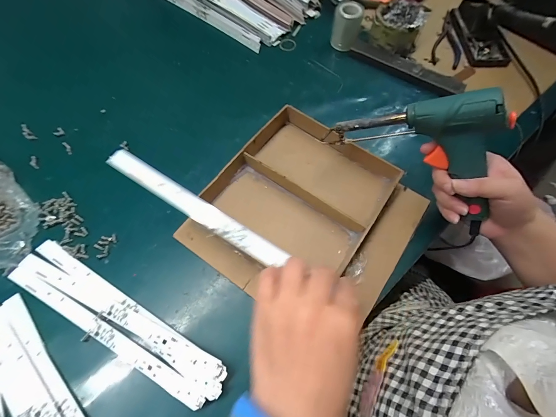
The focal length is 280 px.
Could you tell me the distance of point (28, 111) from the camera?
1.512ft

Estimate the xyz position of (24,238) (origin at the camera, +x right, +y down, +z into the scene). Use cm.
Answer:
(-33.3, 4.0, 37.1)

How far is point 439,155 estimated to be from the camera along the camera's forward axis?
327 mm

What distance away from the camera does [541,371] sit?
16.3 cm

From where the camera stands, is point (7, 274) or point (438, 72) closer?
point (7, 274)

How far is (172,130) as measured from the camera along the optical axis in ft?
1.508

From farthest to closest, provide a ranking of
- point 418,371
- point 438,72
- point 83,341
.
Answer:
1. point 438,72
2. point 83,341
3. point 418,371

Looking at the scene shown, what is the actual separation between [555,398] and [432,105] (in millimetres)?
268

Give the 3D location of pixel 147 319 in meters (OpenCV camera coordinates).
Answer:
(-0.148, 0.126, 0.321)

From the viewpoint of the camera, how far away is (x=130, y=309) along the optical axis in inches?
12.95

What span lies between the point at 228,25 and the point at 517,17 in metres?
0.510

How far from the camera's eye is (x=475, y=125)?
0.287 m

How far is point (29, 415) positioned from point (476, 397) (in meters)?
0.393

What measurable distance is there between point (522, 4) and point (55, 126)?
31.59 inches

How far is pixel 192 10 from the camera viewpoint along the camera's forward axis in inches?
22.93

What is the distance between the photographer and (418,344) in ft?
0.751

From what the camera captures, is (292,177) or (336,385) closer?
(336,385)

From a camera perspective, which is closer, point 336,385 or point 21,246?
point 336,385

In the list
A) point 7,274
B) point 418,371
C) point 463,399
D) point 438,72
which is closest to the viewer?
point 463,399

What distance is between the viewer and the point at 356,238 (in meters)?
0.377

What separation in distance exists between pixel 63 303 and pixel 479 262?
82.4 cm

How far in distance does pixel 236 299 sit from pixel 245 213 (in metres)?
0.116

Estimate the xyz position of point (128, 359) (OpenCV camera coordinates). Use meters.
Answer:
(-0.165, 0.167, 0.311)
